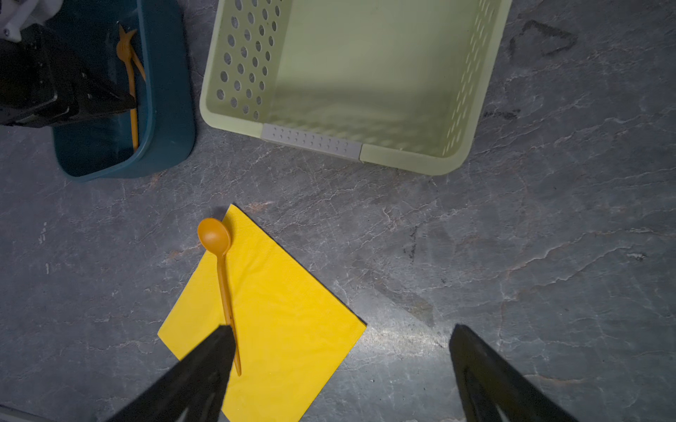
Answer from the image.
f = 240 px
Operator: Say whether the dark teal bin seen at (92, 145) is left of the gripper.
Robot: Yep
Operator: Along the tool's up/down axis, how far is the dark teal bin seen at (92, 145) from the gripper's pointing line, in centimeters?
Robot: up by 1.0
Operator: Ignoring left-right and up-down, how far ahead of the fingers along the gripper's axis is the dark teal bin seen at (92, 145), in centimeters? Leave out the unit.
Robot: 25.3
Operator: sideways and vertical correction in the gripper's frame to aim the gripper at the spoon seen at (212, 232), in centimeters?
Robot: left by 14.7 / down by 6.4
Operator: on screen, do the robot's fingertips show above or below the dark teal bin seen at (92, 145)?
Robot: Below
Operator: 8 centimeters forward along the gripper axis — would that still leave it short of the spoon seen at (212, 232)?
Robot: Yep
